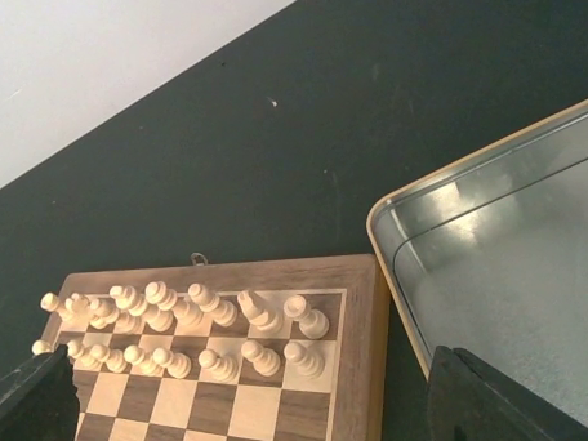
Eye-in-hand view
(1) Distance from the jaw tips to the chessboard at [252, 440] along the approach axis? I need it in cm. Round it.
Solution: 13
